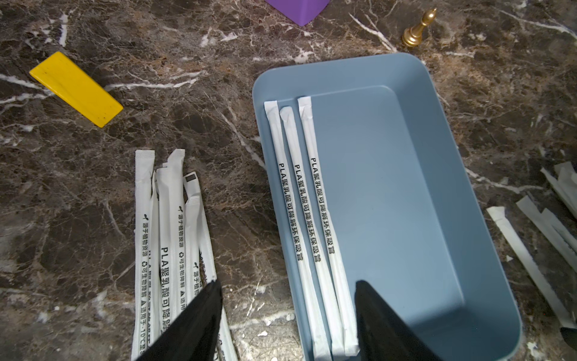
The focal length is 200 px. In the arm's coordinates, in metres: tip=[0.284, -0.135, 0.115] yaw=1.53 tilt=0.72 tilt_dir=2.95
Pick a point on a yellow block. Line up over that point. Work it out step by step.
Yellow block: pixel (59, 74)
Spot straight below the gripper: (269, 258)
Offset right in the image ≈ -0.188 m
Offset up in the image ≈ 0.148 m
Image right, in the arm's axes = (cos(yaw), sin(yaw)) = (cos(1.53), sin(1.53)) = (0.041, 0.999)
Image up, in the arm's axes = (-sin(yaw), cos(yaw)) = (-0.999, 0.041)
Move = offset right × image right + offset up × image up = -0.188 × (0.041, 0.999) + 0.148 × (-0.999, 0.041) = (-0.156, -0.182) m
New position = tip + move = (0.284, -0.135) + (-0.156, -0.182) = (0.128, -0.317) m
Distance to move = √((-0.156)² + (-0.182)²) = 0.240 m
Lined up before the move (within 0.02 m)? 0.240 ≥ 0.02, so no
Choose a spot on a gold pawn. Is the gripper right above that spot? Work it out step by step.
Gold pawn: pixel (413, 33)
Spot straight below the gripper: (269, 258)
Offset right in the image ≈ 0.178 m
Offset up in the image ≈ 0.251 m
Image right, in the arm's axes = (cos(yaw), sin(yaw)) = (cos(1.53), sin(1.53)) = (0.041, 0.999)
Image up, in the arm's axes = (-sin(yaw), cos(yaw)) = (-0.999, 0.041)
Move = offset right × image right + offset up × image up = 0.178 × (0.041, 0.999) + 0.251 × (-0.999, 0.041) = (-0.243, 0.188) m
New position = tip + move = (0.284, -0.135) + (-0.243, 0.188) = (0.041, 0.053) m
Distance to move = √((-0.243)² + 0.188²) = 0.307 m
Lined up (within 0.02 m)? 0.307 ≥ 0.02, so no
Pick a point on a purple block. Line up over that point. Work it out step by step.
Purple block: pixel (303, 15)
Spot straight below the gripper: (269, 258)
Offset right in the image ≈ 0.036 m
Offset up in the image ≈ 0.258 m
Image right, in the arm's axes = (cos(yaw), sin(yaw)) = (cos(1.53), sin(1.53)) = (0.041, 0.999)
Image up, in the arm's axes = (-sin(yaw), cos(yaw)) = (-0.999, 0.041)
Move = offset right × image right + offset up × image up = 0.036 × (0.041, 0.999) + 0.258 × (-0.999, 0.041) = (-0.256, 0.047) m
New position = tip + move = (0.284, -0.135) + (-0.256, 0.047) = (0.028, -0.088) m
Distance to move = √((-0.256)² + 0.047²) = 0.260 m
Lined up before the move (within 0.02 m)? 0.260 ≥ 0.02, so no
